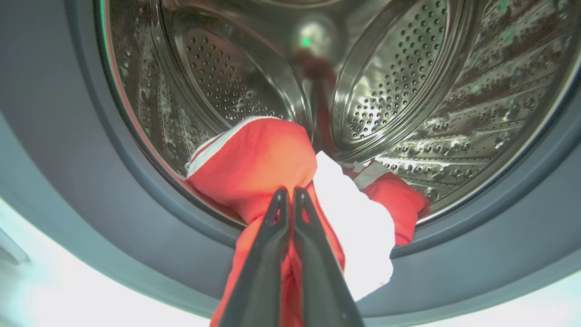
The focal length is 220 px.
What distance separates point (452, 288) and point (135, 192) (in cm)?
25.6

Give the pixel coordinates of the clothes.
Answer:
(254, 159)

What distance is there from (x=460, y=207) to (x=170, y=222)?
0.255 metres

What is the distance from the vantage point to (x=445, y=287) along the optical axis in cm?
17.1

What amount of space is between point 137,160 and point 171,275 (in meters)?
0.098

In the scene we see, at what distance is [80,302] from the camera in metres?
0.175

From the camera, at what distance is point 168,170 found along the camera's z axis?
212 millimetres

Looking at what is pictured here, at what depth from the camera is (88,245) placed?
0.404ft

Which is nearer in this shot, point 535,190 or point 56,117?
point 56,117

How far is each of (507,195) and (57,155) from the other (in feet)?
0.947

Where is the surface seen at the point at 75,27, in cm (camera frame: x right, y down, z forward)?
(-11.3, -7.9, 10.8)

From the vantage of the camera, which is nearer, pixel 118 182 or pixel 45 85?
pixel 45 85

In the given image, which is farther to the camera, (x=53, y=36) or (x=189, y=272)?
(x=189, y=272)

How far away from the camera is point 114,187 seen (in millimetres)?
149

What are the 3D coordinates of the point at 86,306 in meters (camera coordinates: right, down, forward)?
(-0.171, 0.108, 0.178)

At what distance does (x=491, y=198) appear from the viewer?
17.3 cm

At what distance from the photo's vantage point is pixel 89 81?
0.126m

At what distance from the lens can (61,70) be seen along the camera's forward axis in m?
0.105
